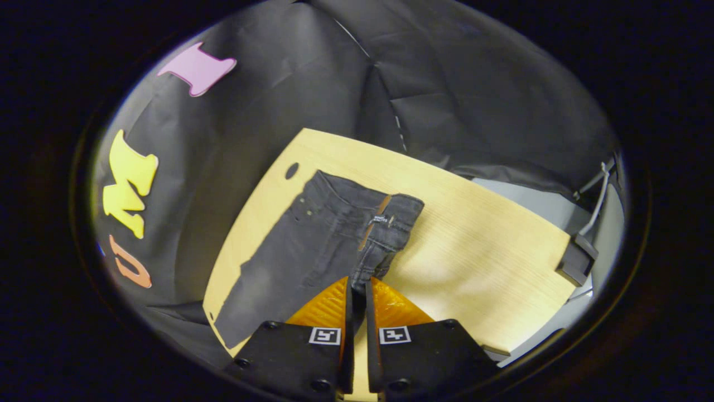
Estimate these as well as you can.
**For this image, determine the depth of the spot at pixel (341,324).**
Approx. 7.4cm.

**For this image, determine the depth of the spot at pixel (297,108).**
Approx. 48.8cm.

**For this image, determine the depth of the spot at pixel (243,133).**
Approx. 41.7cm.

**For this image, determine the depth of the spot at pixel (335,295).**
Approx. 10.8cm.

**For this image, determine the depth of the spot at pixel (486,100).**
Approx. 41.6cm.

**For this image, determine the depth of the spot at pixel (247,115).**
Approx. 39.1cm.

